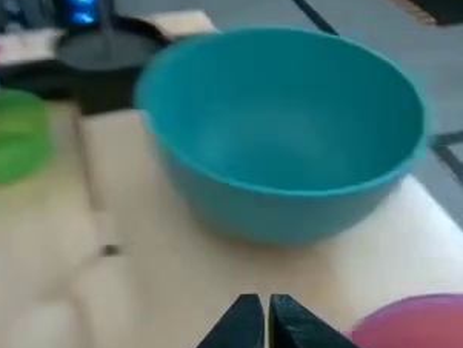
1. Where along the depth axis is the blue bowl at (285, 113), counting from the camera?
328 millimeters
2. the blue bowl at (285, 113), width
138 millimeters
